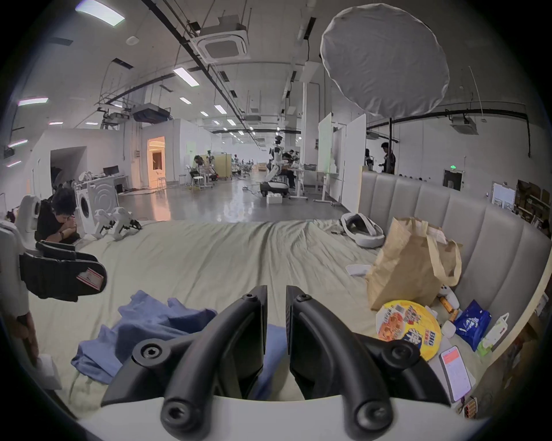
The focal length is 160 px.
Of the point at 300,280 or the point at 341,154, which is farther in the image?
the point at 341,154

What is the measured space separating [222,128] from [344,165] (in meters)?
5.853

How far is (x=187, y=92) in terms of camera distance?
4.602 metres

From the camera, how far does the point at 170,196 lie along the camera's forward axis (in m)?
4.307

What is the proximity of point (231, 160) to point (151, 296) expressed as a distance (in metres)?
6.733

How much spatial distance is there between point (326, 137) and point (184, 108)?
6.163 meters

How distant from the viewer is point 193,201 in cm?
373.6

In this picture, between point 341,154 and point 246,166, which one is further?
point 246,166

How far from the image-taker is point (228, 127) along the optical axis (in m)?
6.361

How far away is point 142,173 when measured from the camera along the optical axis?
17.637 feet

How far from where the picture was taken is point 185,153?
5850mm

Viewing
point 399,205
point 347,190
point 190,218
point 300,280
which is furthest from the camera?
point 347,190

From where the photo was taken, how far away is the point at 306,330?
0.218 feet

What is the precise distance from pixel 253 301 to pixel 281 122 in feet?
24.953

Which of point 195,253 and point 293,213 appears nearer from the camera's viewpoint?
point 195,253

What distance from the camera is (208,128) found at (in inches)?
248.79

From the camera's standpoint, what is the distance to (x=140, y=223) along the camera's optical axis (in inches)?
35.05

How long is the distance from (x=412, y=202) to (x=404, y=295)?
0.435 metres

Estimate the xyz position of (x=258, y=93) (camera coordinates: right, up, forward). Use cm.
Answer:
(-74.4, 555.0, 571.2)

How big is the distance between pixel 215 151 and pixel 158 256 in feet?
22.749

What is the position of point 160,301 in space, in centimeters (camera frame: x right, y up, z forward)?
(-32.9, -22.9, 35.5)

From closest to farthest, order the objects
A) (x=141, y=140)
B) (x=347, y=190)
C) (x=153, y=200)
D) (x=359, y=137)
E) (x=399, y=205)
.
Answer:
(x=399, y=205) → (x=359, y=137) → (x=347, y=190) → (x=153, y=200) → (x=141, y=140)

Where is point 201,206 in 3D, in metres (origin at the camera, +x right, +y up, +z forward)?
(-1.626, 0.308, 3.315)
